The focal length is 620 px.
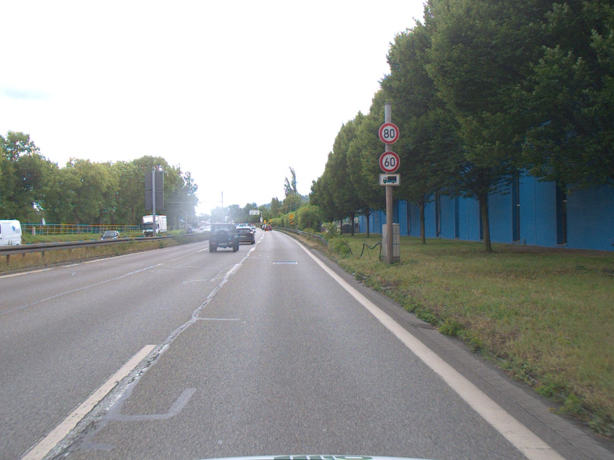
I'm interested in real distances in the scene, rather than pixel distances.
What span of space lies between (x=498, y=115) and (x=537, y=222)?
22.7 metres

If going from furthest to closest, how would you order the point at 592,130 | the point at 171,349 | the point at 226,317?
the point at 592,130 > the point at 226,317 > the point at 171,349

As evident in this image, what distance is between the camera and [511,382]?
649 cm

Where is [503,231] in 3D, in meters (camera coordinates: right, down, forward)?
(13.36, 0.09, 42.49)

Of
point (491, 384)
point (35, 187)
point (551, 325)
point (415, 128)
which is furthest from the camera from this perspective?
point (35, 187)

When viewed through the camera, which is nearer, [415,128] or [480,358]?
[480,358]

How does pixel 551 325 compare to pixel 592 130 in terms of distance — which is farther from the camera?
pixel 592 130

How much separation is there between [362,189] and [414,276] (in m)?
38.8

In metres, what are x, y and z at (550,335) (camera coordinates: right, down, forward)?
(3.16, 1.31, 8.16)

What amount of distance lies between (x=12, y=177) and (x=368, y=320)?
65632mm

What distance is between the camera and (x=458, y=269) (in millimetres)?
19600

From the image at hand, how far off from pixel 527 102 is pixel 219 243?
23.5 meters

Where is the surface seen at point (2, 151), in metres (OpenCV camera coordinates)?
(-29.75, -7.31, 59.81)

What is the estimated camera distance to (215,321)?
401 inches

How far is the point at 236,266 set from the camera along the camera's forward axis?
2437cm

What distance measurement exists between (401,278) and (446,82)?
5.29 meters

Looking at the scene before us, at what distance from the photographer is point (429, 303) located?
39.1 ft

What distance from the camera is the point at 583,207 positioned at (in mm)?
31476

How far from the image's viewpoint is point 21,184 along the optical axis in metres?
70.6

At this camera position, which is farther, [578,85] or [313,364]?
[578,85]

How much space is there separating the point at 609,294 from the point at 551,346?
5.22 meters

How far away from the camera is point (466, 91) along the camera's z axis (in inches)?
640

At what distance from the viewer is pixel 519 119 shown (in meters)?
16.1
